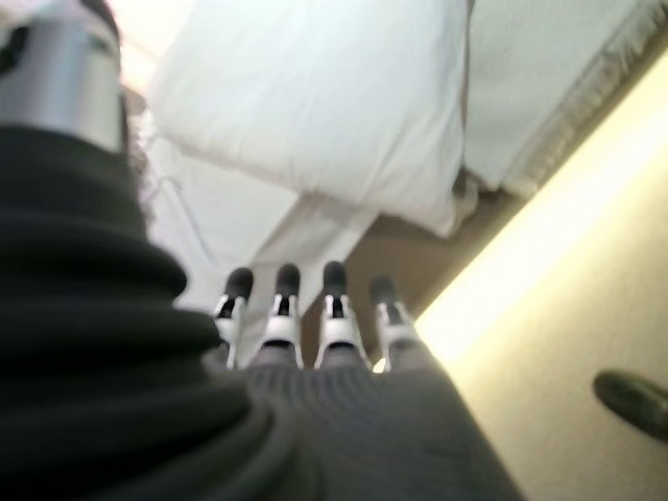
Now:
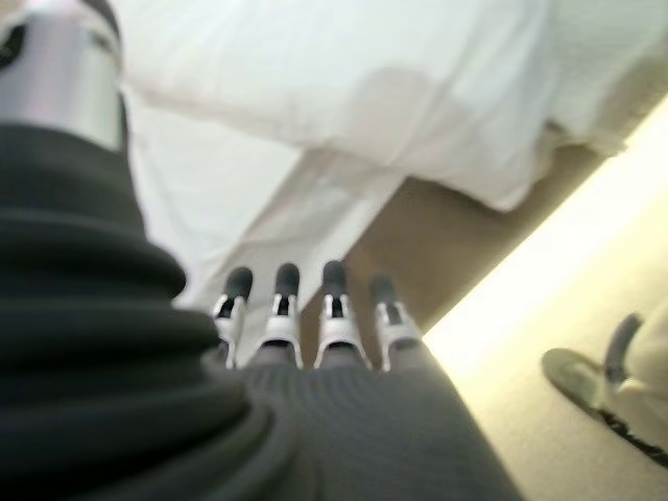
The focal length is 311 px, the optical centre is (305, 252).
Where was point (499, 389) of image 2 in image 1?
[469, 395]
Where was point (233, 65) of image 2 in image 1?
[252, 133]
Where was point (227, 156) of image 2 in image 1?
[245, 196]
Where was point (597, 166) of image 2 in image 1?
[518, 206]
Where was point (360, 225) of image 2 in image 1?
[347, 250]
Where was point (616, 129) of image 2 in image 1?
[528, 178]
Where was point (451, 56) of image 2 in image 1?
[392, 133]
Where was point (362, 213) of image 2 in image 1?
[348, 240]
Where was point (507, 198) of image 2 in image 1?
[443, 227]
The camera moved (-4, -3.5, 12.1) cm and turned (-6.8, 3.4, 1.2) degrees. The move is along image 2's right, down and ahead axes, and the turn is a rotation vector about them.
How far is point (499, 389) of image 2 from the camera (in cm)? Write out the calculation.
Same point in image 1: (469, 395)
Lens distortion: small
Without the rotation = (469, 395) rotated by (6.8, -3.4, -1.2) degrees = (442, 346)
Disparity in x = 442 - 499 = -57 px
Pixels from centre = 442 - 305 = 137 px
Depth = (focal length * move right - pixels from centre * move ahead) / disparity = (311 * (-4) - 137 * 12.1) / (-57) = (-1244 - 1657.7) / (-57) = -2901.7 / (-57) = 50.9 cm
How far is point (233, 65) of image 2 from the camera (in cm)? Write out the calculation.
Same point in image 1: (252, 133)
Lens distortion: small
Without the rotation = (252, 133) rotated by (6.8, -3.4, -1.2) degrees = (226, 88)
Disparity in y = 88 - 65 = 23 px
Pixels from centre = 88 - 252 = -164 px
Depth = (focal length * move down - pixels from centre * move ahead) / disparity = (311 * (-3.5) - (-164) * 12.1) / 23 = (-1088.5 - (-1984.4)) / 23 = 895.9 / 23 = 39.0 cm
